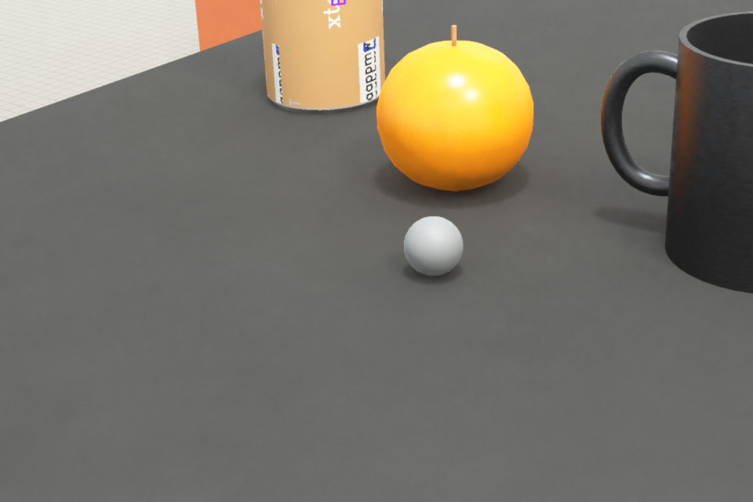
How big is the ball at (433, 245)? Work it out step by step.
Real size ≈ 2.6 cm
Edge pixels: (433, 216), (433, 275)
Size in the image = 275 - 216 = 59 px
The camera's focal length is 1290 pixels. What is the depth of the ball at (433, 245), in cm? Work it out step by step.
Distance = focal length * real size / size in the image = 1290 * 2.6 / 59 = 56.8 cm
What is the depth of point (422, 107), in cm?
62.3
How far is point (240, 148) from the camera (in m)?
0.730
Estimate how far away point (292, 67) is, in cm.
76.6
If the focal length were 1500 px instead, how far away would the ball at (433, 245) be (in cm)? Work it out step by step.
Distance = focal length * real size / size in the image = 1500 * 2.6 / 59 = 66.1 cm
